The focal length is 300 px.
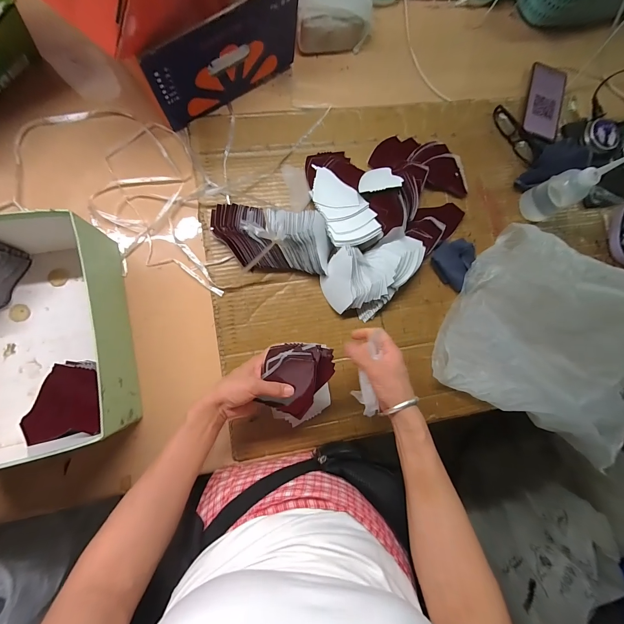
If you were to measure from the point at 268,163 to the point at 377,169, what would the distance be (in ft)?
0.65

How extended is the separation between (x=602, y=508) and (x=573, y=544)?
21.5 cm

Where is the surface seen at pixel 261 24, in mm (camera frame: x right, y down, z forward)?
(-76, -438, 453)

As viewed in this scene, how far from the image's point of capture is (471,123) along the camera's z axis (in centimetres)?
60.6

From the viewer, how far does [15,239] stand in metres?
0.45

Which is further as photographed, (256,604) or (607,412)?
(607,412)

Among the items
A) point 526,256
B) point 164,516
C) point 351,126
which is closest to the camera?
point 164,516

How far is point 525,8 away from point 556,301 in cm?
63.5

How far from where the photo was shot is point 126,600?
0.28 metres

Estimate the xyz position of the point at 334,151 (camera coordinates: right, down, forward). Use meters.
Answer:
(0.041, -0.300, 0.557)

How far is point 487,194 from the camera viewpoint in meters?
0.59

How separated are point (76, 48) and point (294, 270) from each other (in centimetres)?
55.8

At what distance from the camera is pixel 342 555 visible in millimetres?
302

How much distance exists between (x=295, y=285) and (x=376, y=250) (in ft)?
0.50

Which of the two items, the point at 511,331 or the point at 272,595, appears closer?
the point at 272,595

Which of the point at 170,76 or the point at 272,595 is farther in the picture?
the point at 170,76

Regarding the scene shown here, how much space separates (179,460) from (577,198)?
0.75 meters

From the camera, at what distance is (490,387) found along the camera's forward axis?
0.53m

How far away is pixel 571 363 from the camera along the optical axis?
21.68 inches

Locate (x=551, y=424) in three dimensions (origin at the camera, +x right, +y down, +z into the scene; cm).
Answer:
(44.4, 20.8, 55.1)

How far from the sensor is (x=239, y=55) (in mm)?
478

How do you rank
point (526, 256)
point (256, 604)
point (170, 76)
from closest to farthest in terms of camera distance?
1. point (256, 604)
2. point (170, 76)
3. point (526, 256)

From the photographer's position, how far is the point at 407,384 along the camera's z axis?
0.40m
